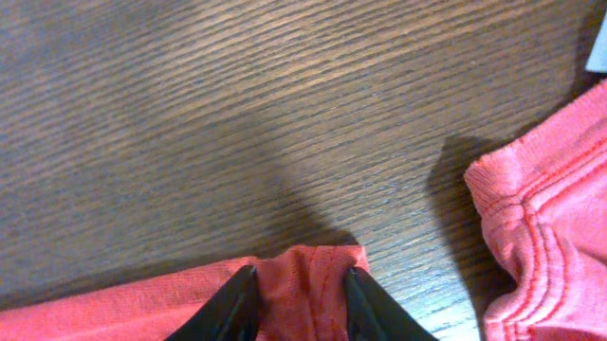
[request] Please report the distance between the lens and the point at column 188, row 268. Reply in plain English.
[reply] The distance from the camera to the point at column 188, row 268 is 9.9 centimeters.
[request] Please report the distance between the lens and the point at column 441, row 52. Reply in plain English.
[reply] The distance from the camera to the point at column 441, row 52 is 10.5 centimeters.
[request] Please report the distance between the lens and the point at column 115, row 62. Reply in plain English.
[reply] The distance from the camera to the point at column 115, row 62 is 10.4 centimeters.
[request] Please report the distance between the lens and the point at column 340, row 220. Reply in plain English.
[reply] The distance from the camera to the point at column 340, row 220 is 10.0 centimeters.
